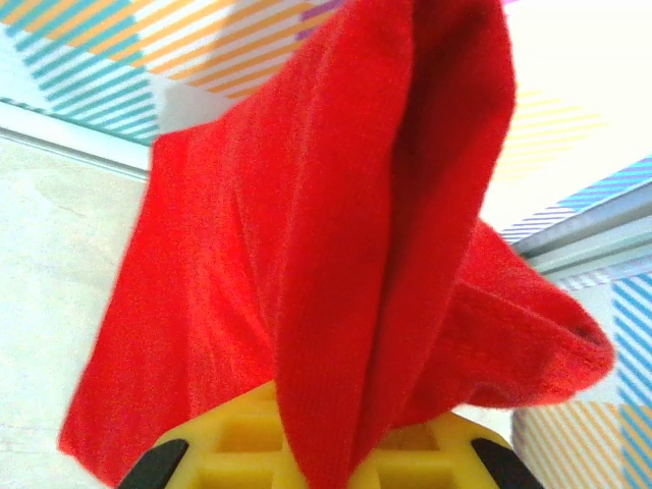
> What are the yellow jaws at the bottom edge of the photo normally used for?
Gripping and holding objects
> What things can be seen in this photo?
A piece of red fabric, yellow gripper jaws with black parts, panels with colourful stripes, a pale surface and grey metal-looking rails.
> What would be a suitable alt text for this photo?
A yellow gripper holds up a piece of red fabric in front of panels with colourful stripes.
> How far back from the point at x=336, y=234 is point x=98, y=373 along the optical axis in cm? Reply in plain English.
The difference in camera distance, point x=98, y=373 minus the point at x=336, y=234, is 19.4 cm.
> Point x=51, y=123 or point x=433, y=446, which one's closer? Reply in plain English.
Of point x=433, y=446 and point x=51, y=123, the camera is closer to point x=433, y=446.
